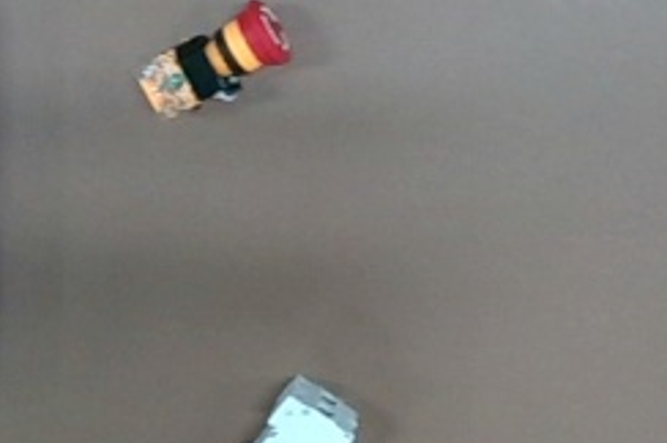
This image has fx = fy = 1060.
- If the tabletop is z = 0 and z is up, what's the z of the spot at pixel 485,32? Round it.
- 0 cm
